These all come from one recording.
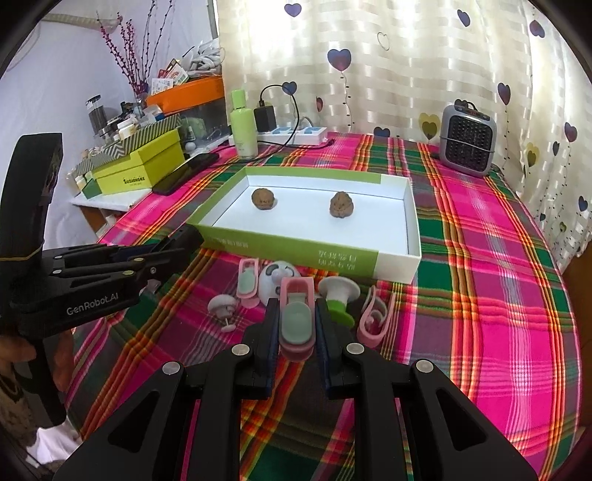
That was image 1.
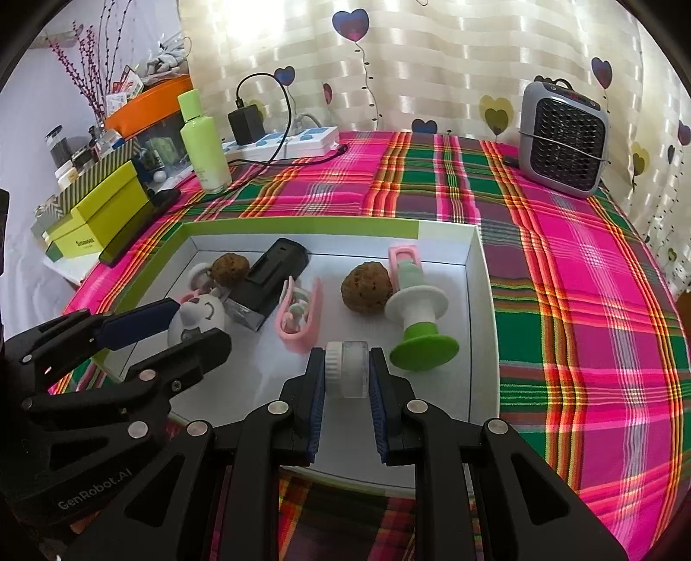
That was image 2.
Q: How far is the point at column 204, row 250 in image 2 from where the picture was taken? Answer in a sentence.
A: The depth of the point at column 204, row 250 in image 2 is 22.7 cm.
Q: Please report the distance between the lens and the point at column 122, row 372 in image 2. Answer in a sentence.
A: The estimated depth of the point at column 122, row 372 in image 2 from the camera is 14.9 cm.
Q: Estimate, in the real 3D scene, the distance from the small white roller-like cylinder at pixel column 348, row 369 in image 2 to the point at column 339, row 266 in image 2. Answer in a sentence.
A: The 3D distance between the small white roller-like cylinder at pixel column 348, row 369 in image 2 and the point at column 339, row 266 in image 2 comes to 9.2 cm.
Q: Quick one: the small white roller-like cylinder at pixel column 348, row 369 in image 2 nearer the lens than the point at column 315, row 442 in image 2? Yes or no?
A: no
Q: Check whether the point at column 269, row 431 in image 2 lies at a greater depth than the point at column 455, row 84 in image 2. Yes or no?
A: no
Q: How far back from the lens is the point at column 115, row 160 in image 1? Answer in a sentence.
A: The camera sees the point at column 115, row 160 in image 1 at a depth of 39.3 cm.
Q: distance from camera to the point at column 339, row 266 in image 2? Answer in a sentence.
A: Measured from the camera, the point at column 339, row 266 in image 2 is 18.7 cm away.
